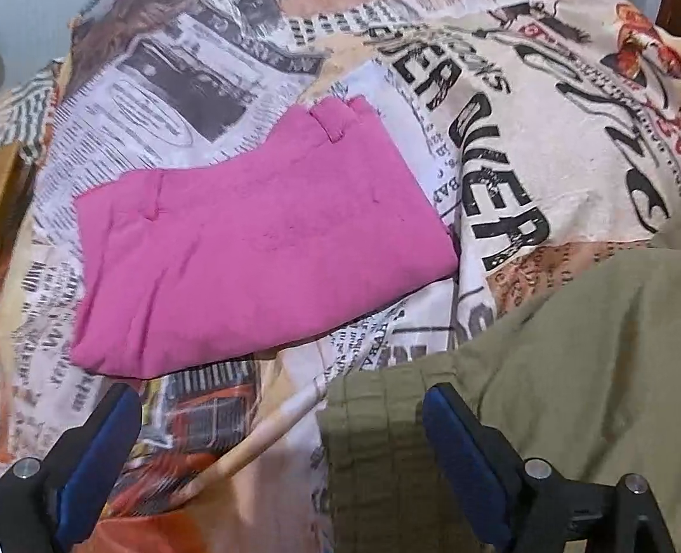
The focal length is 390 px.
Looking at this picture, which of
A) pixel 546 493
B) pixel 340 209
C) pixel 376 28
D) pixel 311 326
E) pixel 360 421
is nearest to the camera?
pixel 546 493

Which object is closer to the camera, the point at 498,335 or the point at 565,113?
the point at 498,335

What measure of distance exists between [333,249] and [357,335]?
0.052 metres

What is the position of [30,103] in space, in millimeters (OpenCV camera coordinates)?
(-557, -333, 498)

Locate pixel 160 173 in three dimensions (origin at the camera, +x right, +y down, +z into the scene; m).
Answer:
(-0.142, -0.084, 0.282)

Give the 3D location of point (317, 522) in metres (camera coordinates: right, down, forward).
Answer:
(-0.007, 0.116, 0.158)

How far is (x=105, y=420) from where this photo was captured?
0.078 metres

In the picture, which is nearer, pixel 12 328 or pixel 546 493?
pixel 546 493

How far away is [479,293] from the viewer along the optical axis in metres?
0.177

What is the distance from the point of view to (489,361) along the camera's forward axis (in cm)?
14.4

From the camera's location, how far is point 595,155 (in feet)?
0.644

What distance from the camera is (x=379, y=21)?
36.2 centimetres

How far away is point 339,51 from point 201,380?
0.313m

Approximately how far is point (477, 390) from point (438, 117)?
19.2 centimetres

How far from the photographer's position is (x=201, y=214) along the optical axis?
26.5cm

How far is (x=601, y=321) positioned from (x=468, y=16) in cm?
37.3

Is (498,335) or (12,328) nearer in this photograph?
(498,335)

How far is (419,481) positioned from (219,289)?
0.526 ft

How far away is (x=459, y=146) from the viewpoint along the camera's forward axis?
237 mm

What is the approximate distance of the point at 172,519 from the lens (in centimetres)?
16.9

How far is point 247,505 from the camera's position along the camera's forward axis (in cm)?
17.7

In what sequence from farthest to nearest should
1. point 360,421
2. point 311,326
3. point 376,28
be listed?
point 376,28 > point 311,326 > point 360,421

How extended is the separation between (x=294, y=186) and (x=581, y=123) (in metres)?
0.204
